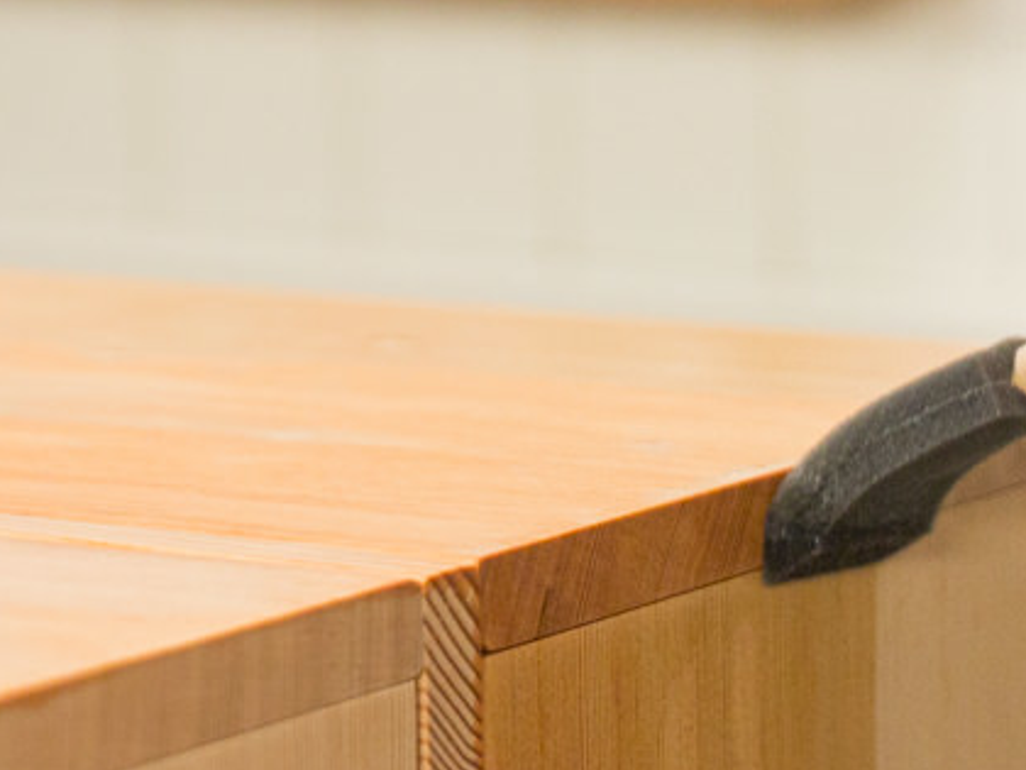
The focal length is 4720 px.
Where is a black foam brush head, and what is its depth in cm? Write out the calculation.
Position in the image: (897, 465)
Edges: (765, 565), (1022, 343)
Apparent size = √((1022 - 765)² + (565 - 343)²) = 340 px
Real size ≈ 6.7 cm
Depth = focal length × real size / apparent size = 4720 × 6.7 / 340 = 93.0 cm
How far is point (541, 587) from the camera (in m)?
0.875
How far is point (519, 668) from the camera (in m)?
0.873
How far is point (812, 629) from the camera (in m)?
0.947
